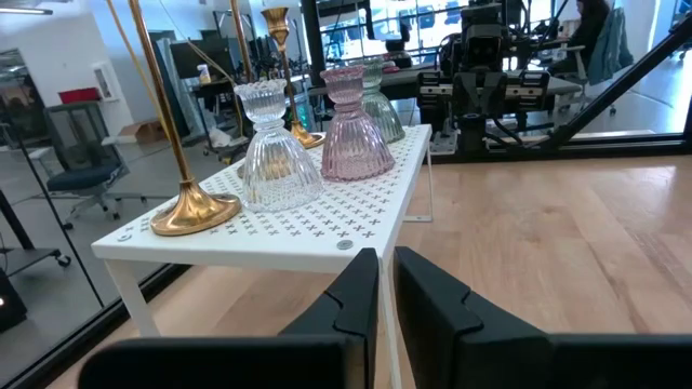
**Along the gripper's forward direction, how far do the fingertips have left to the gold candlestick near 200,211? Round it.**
14 cm

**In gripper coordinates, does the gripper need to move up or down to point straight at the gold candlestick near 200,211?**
down

